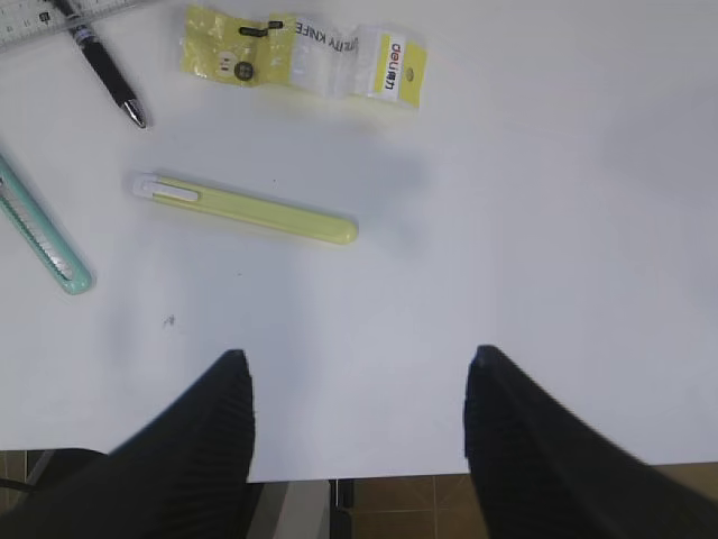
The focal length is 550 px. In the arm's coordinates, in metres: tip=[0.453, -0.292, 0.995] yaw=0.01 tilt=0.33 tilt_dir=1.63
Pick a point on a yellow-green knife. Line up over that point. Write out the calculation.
Yellow-green knife: at (300, 221)
Where the gripper would land: (355, 255)
Offset right in the picture ≈ -0.032 m
Offset up in the picture ≈ 0.021 m
Picture right, in the arm's axes = (cos(yaw), sin(yaw)) = (cos(0.01), sin(0.01)) = (1.000, 0.010)
Picture up, in the arm's axes = (-sin(yaw), cos(yaw)) = (-0.010, 1.000)
Move = offset right × picture right + offset up × picture up = -0.032 × (1.000, 0.010) + 0.021 × (-0.010, 1.000) = (-0.032, 0.021) m
Target = tip + move = (0.453, -0.292) + (-0.032, 0.021) = (0.421, -0.271) m
Distance to move = √((-0.032)² + 0.021²) = 0.038 m
Lined up before moving (within 0.02 m)? 0.038 ≥ 0.02, so no
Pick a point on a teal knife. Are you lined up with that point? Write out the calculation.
Teal knife: at (18, 204)
Where the gripper would land: (355, 255)
Offset right in the picture ≈ -0.192 m
Offset up in the picture ≈ 0.031 m
Picture right, in the arm's axes = (cos(yaw), sin(yaw)) = (cos(0.01), sin(0.01)) = (1.000, 0.010)
Picture up, in the arm's axes = (-sin(yaw), cos(yaw)) = (-0.010, 1.000)
Move = offset right × picture right + offset up × picture up = -0.192 × (1.000, 0.010) + 0.031 × (-0.010, 1.000) = (-0.192, 0.029) m
Target = tip + move = (0.453, -0.292) + (-0.192, 0.029) = (0.261, -0.263) m
Distance to move = √((-0.192)² + 0.029²) = 0.194 m
Lined up (within 0.02 m)? 0.194 ≥ 0.02, so no
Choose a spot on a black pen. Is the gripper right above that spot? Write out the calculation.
Black pen: at (93, 49)
Where the gripper would land: (355, 255)
Offset right in the picture ≈ -0.148 m
Offset up in the picture ≈ 0.118 m
Picture right, in the arm's axes = (cos(yaw), sin(yaw)) = (cos(0.01), sin(0.01)) = (1.000, 0.010)
Picture up, in the arm's axes = (-sin(yaw), cos(yaw)) = (-0.010, 1.000)
Move = offset right × picture right + offset up × picture up = -0.148 × (1.000, 0.010) + 0.118 × (-0.010, 1.000) = (-0.149, 0.117) m
Target = tip + move = (0.453, -0.292) + (-0.149, 0.117) = (0.304, -0.175) m
Distance to move = √((-0.149)² + 0.117²) = 0.189 m
Lined up (within 0.02 m)? 0.189 ≥ 0.02, so no
